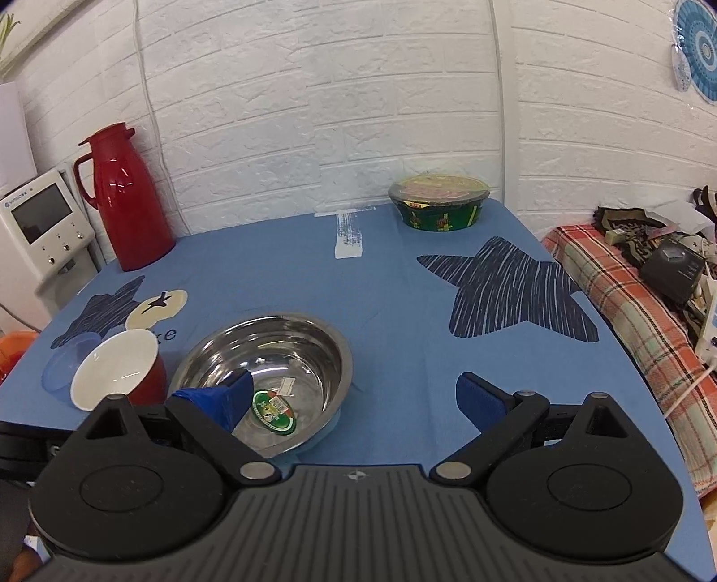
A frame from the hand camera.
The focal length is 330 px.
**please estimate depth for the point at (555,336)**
Around 10.8 in.

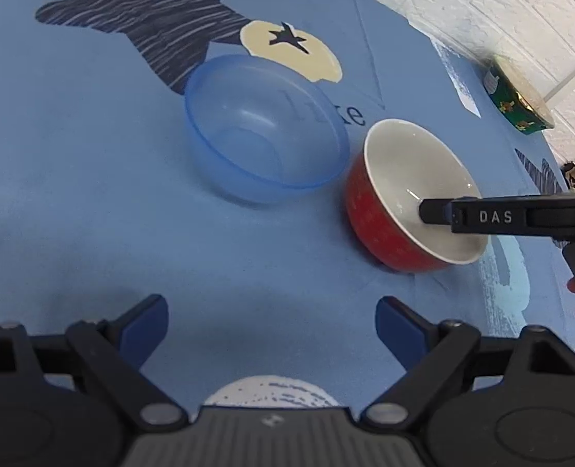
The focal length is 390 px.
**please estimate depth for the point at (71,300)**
Around 6.2 in.

